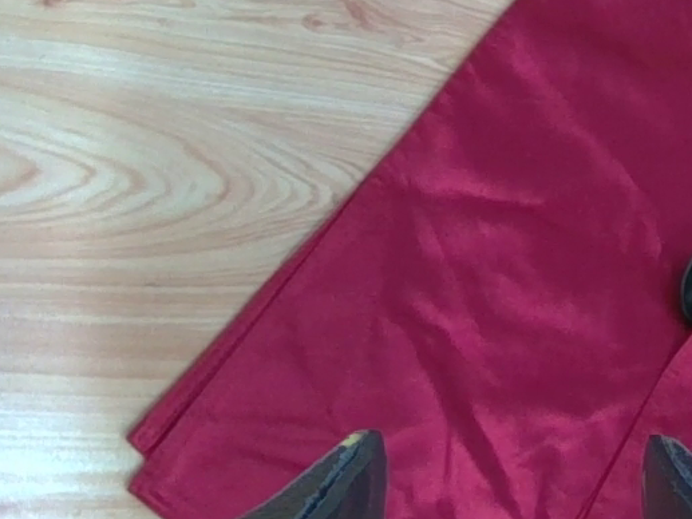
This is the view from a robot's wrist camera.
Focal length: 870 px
How much depth separates pixel (110, 262) from pixel (584, 64)?
Answer: Depth difference is 6 centimetres.
Let me know the depth of pixel (483, 265).
Answer: Approximately 39 centimetres.
What's the z-distance of pixel (97, 159) from the camera?
Answer: 35 centimetres from the camera.
Is pixel (125, 134) more distant from the camera than 74 centimetres? True or false?
Answer: false
Estimate how far from the lens pixel (102, 448) is.
Answer: The camera is 34 centimetres from pixel (102, 448).
